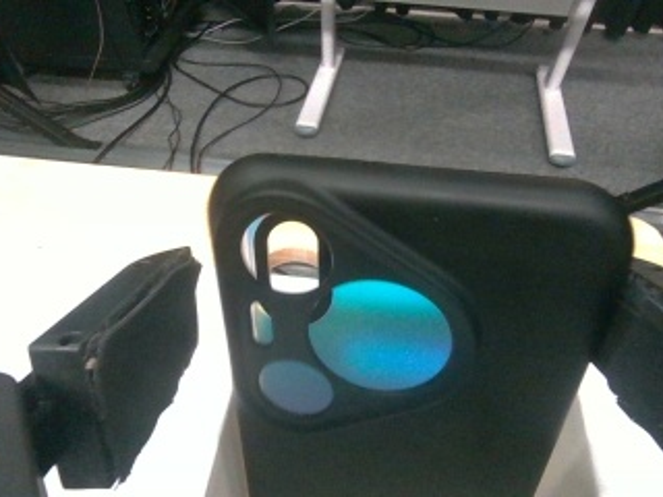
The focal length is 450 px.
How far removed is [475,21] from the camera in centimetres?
180.2

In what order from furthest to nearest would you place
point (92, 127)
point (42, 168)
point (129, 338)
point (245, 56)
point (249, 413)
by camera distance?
point (245, 56), point (92, 127), point (42, 168), point (249, 413), point (129, 338)

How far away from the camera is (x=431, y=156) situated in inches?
51.28

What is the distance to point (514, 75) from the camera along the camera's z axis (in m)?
1.56

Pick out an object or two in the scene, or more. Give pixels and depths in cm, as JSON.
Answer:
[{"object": "black phone case", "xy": [419, 340], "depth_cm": 8.2}]

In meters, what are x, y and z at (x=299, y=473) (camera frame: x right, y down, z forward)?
(-0.007, 0.049, 0.099)

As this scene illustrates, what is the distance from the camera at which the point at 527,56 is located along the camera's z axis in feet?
5.36

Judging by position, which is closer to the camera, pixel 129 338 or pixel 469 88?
pixel 129 338

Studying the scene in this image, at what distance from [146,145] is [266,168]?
1.41 m

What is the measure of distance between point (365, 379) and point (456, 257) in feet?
0.10

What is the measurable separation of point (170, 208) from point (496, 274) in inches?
11.23

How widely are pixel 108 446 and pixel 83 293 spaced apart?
0.21 metres

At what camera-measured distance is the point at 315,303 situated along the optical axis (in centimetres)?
8.1

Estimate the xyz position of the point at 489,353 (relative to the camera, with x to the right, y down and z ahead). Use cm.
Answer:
(3.0, 1.9, 8.3)

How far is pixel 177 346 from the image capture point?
0.08 meters

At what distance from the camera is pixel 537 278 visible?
3.00 inches

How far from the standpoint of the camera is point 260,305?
0.08 meters

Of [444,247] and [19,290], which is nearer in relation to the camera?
[444,247]
